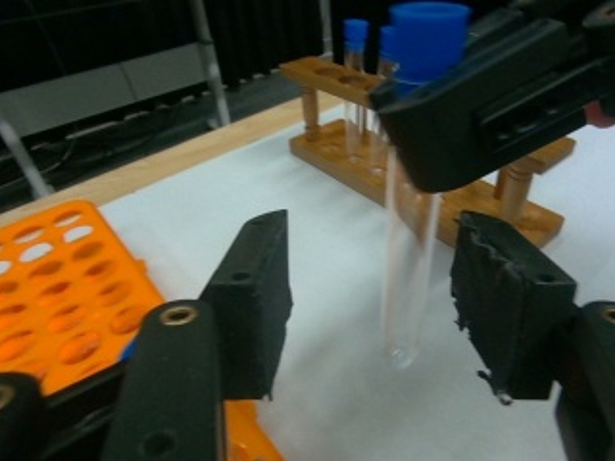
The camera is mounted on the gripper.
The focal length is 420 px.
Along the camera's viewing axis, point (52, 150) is 74.6 inches out.
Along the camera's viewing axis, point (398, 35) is 3.5 inches out.
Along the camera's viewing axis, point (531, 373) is 3.0 inches out.
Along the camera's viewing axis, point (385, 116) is 3.6 inches out.
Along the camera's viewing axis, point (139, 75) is 64.1 inches out.
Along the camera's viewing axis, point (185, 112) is 84.7 inches out.
